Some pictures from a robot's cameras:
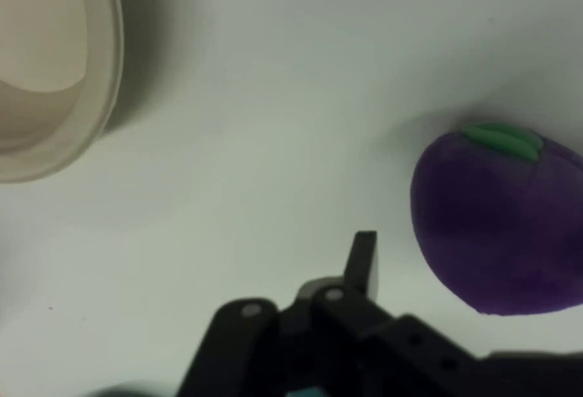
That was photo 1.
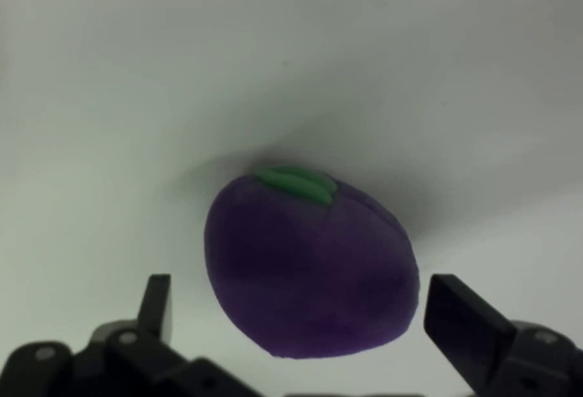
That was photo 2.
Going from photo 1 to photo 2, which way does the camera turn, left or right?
right
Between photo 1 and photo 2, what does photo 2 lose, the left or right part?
left
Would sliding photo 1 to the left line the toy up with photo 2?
yes
